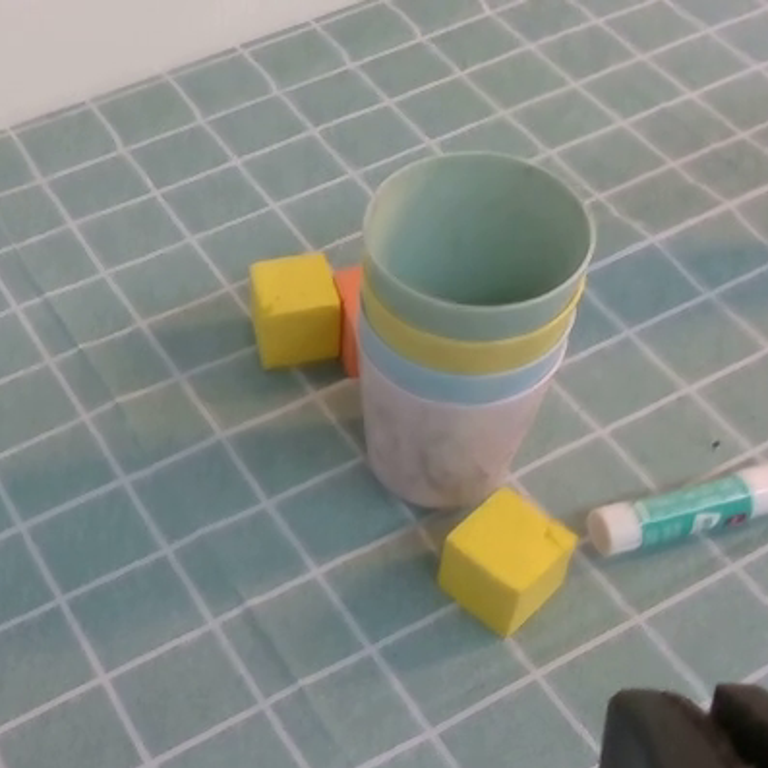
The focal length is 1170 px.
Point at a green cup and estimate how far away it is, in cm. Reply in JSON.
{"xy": [478, 240], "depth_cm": 42.3}
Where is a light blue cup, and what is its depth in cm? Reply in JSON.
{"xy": [422, 382], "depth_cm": 40.4}
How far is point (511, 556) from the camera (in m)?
0.427
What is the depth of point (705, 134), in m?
0.622
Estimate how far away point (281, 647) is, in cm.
44.7
